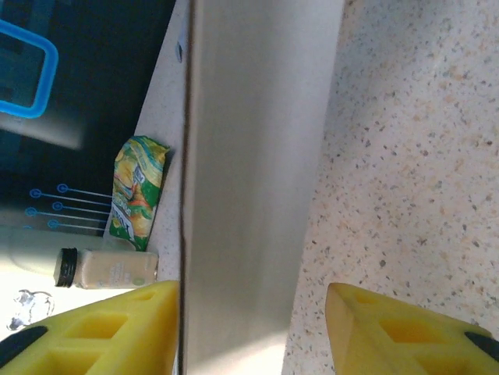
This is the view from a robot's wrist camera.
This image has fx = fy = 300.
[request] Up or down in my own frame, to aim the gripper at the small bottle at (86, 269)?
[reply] down
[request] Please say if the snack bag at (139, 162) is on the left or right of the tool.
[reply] left
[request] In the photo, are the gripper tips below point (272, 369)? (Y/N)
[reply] N
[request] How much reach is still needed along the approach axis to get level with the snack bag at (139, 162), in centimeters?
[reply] 30 centimeters
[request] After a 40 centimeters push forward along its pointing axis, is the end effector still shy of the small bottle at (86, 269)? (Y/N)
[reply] N
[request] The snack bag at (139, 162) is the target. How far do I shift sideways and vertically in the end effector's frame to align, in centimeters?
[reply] left: 15 centimeters, down: 8 centimeters
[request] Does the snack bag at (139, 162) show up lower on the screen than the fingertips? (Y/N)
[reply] N
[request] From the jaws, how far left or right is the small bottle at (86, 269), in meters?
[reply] left: 0.18 meters
